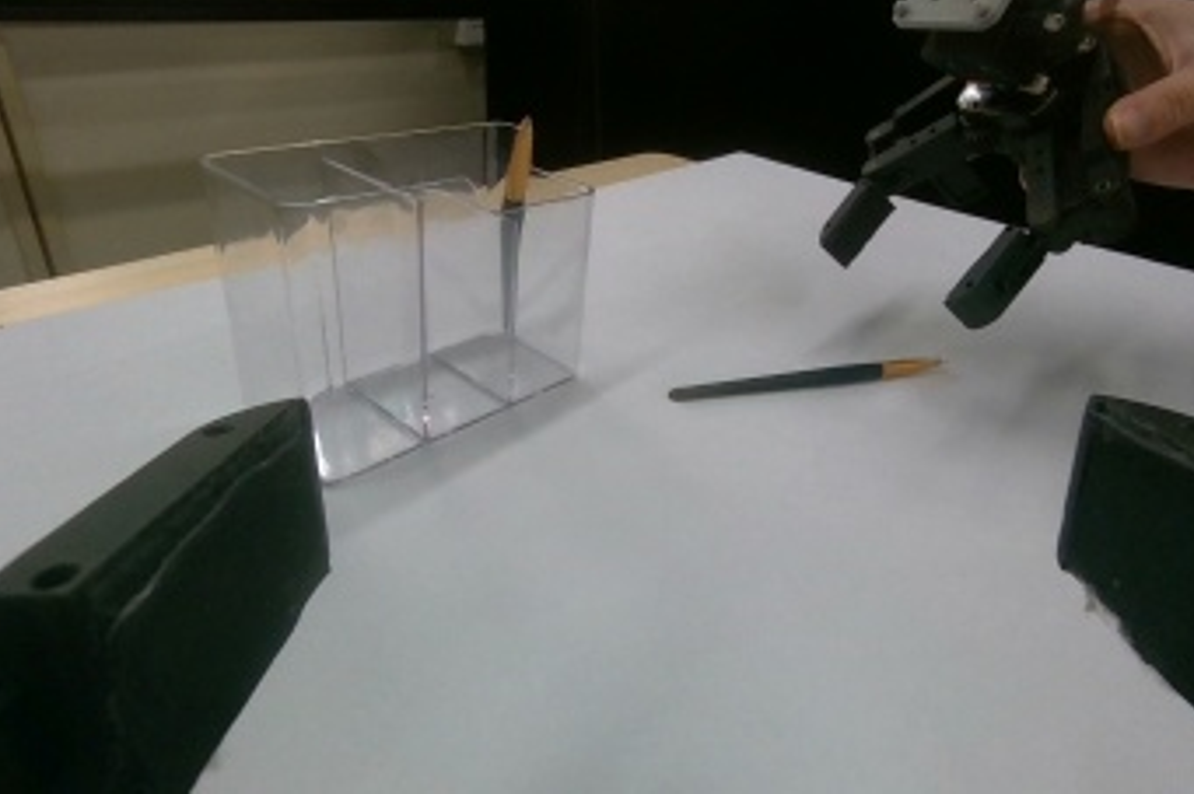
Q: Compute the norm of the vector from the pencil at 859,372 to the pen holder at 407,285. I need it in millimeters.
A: 217 mm.
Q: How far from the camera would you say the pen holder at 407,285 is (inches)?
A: 9.7 in.
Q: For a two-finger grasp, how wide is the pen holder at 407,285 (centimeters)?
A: 13.1 cm.
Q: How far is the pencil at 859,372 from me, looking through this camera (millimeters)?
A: 360 mm.
